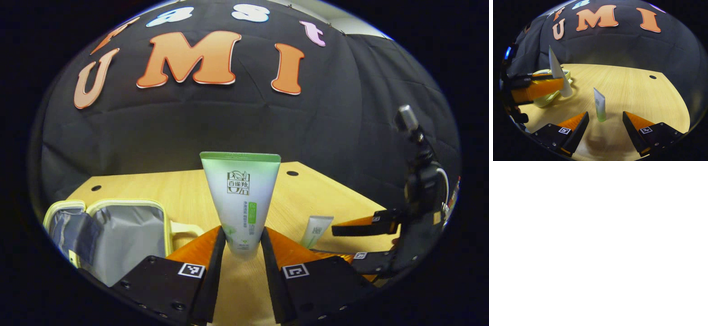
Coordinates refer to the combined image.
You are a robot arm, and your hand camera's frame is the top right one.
> Could you estimate how far the suitcase at x=550, y=98 is from the camera? [mm]
Approximately 213 mm.
> Tell me which of pixel x=649, y=98 and the table at x=630, y=89 sits nearer to the lens.
Pixel x=649, y=98.
> distance from camera to pixel x=642, y=55? [mm]
Approximately 433 mm.
> Camera distance of pixel x=605, y=34? [mm]
Approximately 429 mm.
> Pixel x=661, y=76 nearer to the lens than pixel x=599, y=57?
Yes.
